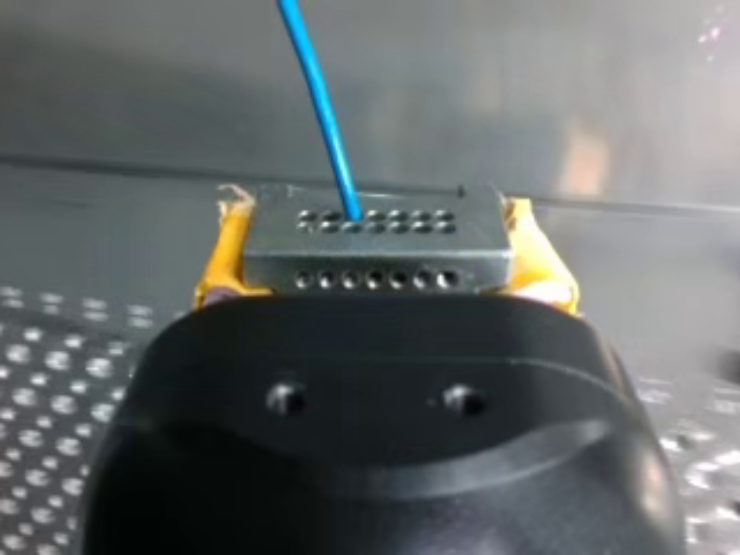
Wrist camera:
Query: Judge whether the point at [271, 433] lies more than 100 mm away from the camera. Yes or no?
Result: No.
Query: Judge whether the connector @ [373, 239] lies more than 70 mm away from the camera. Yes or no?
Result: Yes.
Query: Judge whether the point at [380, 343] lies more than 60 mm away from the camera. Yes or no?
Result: Yes.
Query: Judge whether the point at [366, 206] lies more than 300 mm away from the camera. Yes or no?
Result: No.
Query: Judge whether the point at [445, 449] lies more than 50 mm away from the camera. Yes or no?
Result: Yes.
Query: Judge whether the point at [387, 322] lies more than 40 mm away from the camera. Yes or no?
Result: Yes.
